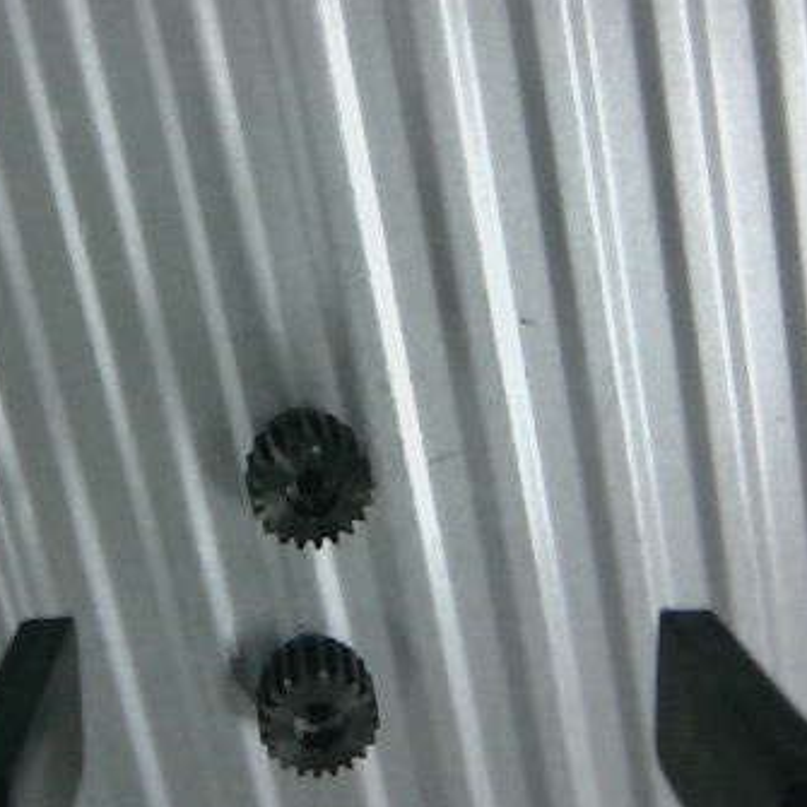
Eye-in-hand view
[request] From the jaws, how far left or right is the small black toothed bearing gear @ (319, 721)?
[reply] 5 millimeters to the left.
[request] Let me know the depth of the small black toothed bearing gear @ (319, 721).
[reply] 202 millimeters.
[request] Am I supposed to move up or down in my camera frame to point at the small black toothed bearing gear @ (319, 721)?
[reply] Down.
